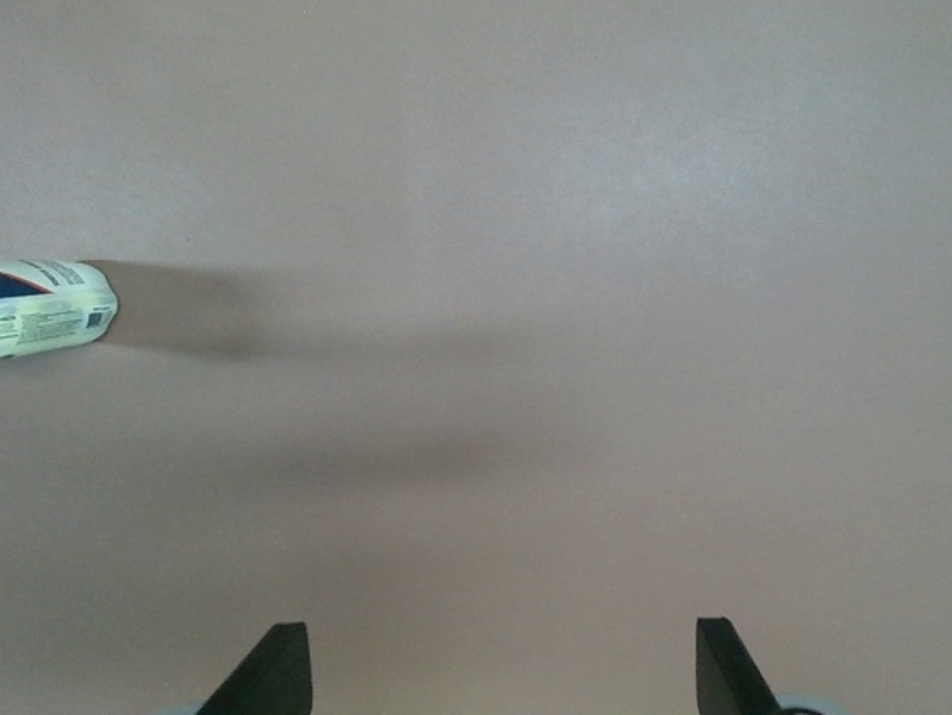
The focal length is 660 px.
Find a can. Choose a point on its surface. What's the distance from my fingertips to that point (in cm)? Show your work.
Where the fingertips would meet: pixel (503, 630), depth ≈ 16.4 cm
Can: pixel (58, 304), depth ≈ 50.1 cm
Ahead = object depth − fingertip depth = 50.1 − 16.4 = 33.7 cm
Right of the fingertips ≈ -36.6 cm
Down from the fingertips ≈ -12.7 cm
Total distance = √(ahead² + right² + down²) = √(33.7² + (-36.6)² + (-12.7)²) = 51.3 cm
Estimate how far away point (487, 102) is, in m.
0.545
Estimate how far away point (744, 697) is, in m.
0.115
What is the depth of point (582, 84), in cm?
54.3
